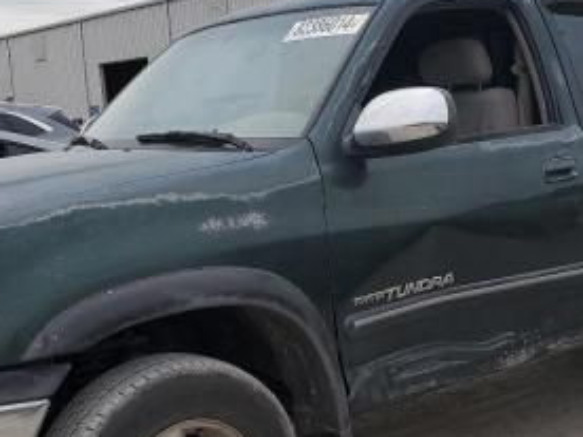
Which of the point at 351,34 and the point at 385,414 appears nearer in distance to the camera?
the point at 351,34

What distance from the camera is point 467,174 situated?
3768 millimetres

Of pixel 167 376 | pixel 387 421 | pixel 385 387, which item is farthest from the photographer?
pixel 387 421

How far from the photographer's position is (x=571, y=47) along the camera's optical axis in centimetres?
437

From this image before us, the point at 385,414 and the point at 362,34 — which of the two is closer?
the point at 362,34

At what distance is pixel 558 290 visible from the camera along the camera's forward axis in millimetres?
4015

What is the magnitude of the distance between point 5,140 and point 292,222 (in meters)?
4.41

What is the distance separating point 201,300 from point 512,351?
138 centimetres

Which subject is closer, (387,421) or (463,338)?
(463,338)

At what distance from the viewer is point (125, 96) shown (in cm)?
453

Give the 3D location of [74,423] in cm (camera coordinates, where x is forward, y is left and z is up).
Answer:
(286, 57, -54)

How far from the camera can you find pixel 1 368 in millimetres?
2787

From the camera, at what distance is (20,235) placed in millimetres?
2862

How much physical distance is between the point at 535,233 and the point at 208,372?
4.82 feet

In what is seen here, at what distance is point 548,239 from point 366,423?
150cm

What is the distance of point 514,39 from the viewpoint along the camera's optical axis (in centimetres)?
433

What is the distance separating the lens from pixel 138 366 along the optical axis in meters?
3.01

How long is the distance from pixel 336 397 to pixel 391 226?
0.59 metres

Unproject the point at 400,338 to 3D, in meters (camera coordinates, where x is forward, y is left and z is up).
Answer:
(3.57, -0.36, -0.40)

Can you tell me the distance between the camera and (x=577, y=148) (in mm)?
4137

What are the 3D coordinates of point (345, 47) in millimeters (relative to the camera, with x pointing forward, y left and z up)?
(3760, -185, 585)

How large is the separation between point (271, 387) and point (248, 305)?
20.1 inches

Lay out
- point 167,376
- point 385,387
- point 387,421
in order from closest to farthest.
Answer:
point 167,376 → point 385,387 → point 387,421
